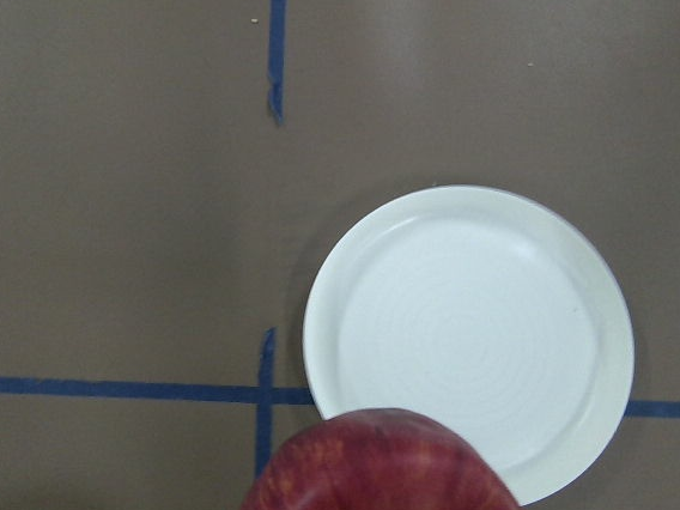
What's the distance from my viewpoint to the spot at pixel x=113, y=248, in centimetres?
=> 34.3cm.
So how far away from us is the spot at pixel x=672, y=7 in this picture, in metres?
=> 0.370m.
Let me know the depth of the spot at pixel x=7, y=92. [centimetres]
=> 35.7cm.
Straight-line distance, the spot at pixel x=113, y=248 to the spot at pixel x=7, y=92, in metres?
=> 0.125m.
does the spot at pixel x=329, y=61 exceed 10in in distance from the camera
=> Yes.
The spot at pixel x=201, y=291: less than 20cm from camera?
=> No.
